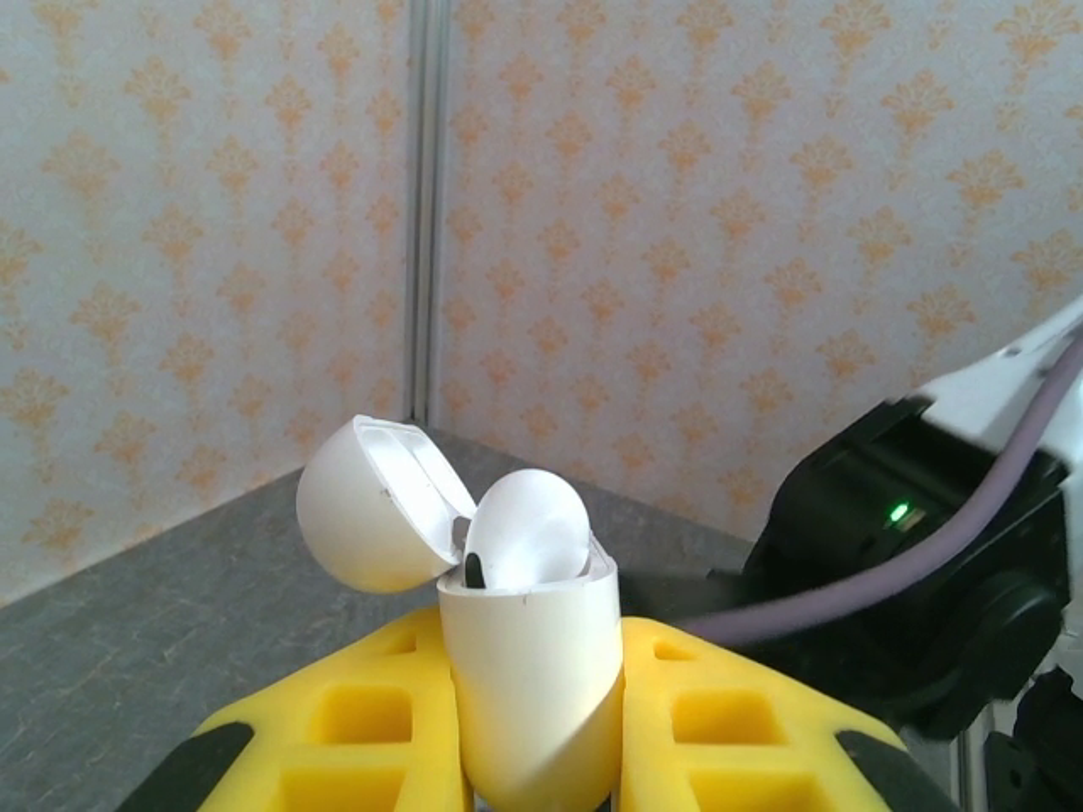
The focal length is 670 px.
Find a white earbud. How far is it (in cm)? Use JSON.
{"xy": [528, 537], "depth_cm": 7.7}
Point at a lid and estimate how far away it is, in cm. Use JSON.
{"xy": [381, 498], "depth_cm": 7.0}
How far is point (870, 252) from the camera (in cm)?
65.7
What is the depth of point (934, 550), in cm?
17.5
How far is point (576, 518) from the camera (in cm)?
8.0
